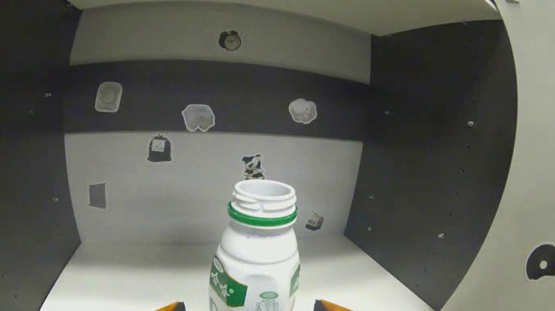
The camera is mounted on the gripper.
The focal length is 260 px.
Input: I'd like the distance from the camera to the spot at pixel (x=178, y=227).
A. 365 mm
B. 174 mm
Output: A
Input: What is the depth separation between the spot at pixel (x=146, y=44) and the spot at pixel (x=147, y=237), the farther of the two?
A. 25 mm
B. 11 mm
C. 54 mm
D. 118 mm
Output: C
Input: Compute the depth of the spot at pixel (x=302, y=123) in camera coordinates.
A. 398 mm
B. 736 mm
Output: A
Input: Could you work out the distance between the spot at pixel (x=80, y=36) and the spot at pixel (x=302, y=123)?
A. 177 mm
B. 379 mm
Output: B
